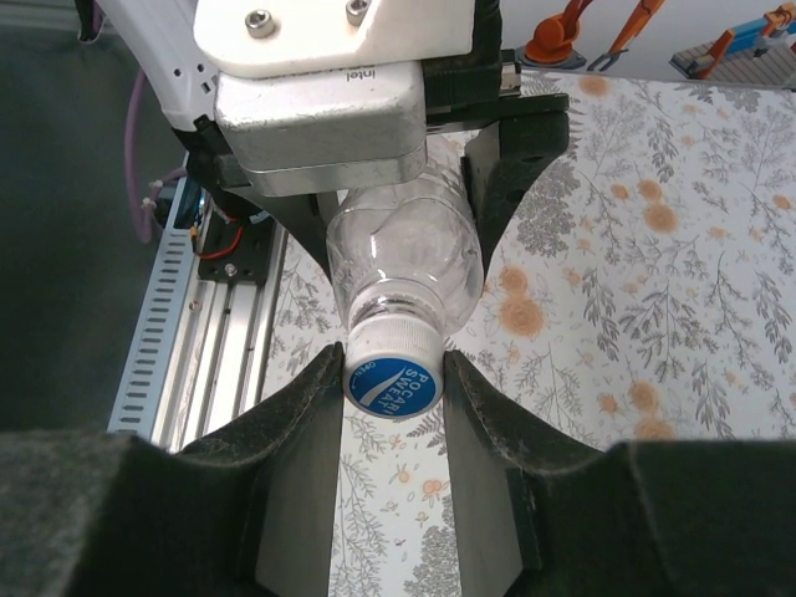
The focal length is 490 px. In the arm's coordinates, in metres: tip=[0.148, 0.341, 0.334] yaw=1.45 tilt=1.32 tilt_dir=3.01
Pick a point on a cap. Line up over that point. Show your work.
Cap: pixel (394, 381)
Spot straight below the gripper: (394, 359)
Error right in the picture ≈ -0.001 m
Error up in the picture ≈ -0.009 m
Picture right, in the arm's axes = (cos(yaw), sin(yaw)) = (cos(1.45), sin(1.45)) = (0.121, 0.993)
Picture up, in the arm's axes = (-sin(yaw), cos(yaw)) = (-0.993, 0.121)
Move = error right × picture right + error up × picture up = -0.001 × (0.121, 0.993) + (-0.009) × (-0.993, 0.121) = (0.009, -0.002) m
Target = tip + move = (0.148, 0.341) + (0.009, -0.002) = (0.157, 0.339) m
Length of the move = √(0.009² + (-0.002)²) = 0.009 m
Lined up to begin with (within 0.02 m)? 0.009 < 0.02, so yes
